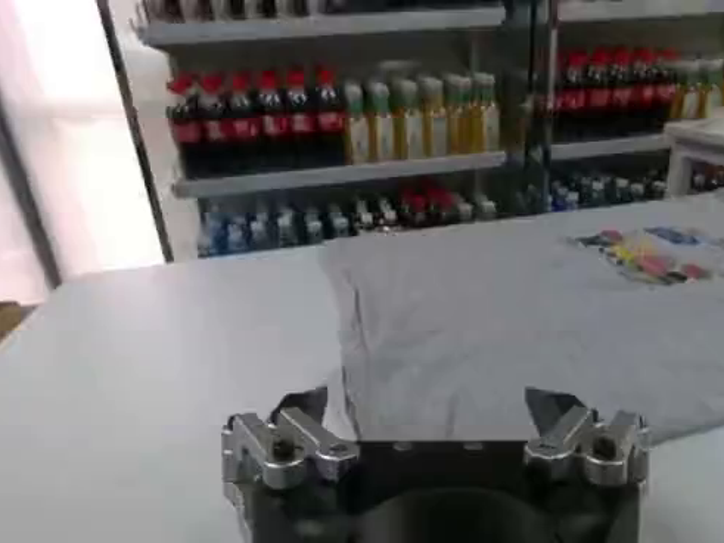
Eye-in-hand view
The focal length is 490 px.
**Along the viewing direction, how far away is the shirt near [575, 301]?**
39.2 cm

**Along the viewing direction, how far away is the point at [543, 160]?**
122.1 cm

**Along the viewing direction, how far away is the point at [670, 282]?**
40.7 cm

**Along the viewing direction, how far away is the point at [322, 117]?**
125.7 cm

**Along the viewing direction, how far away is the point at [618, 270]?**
43.7 cm

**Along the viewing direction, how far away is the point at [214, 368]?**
35.5 cm

